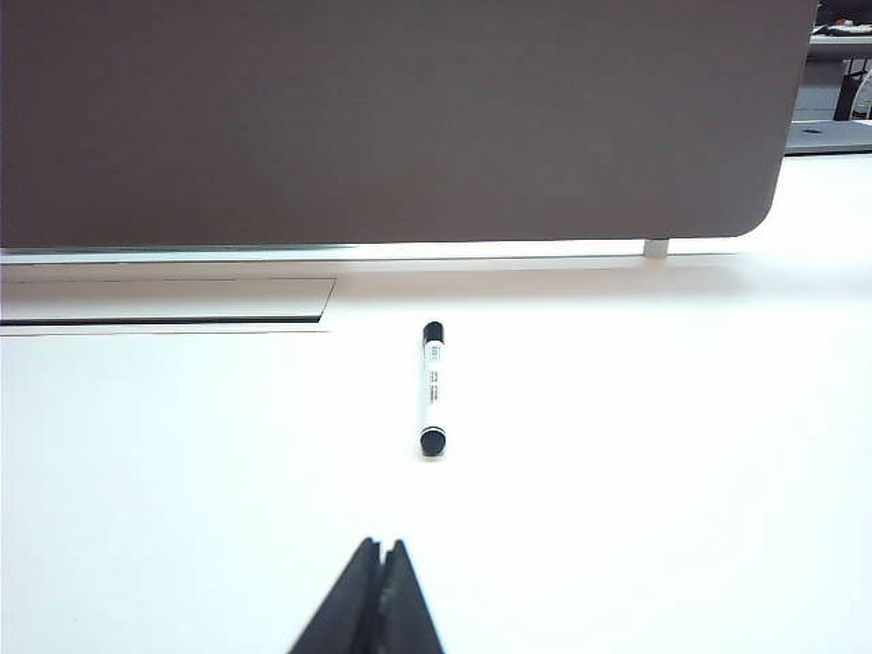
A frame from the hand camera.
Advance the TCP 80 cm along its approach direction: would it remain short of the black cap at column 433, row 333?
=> no
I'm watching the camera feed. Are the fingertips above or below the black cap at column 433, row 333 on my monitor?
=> below
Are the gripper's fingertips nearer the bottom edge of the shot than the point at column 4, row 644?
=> no
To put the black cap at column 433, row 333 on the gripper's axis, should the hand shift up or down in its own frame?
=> down
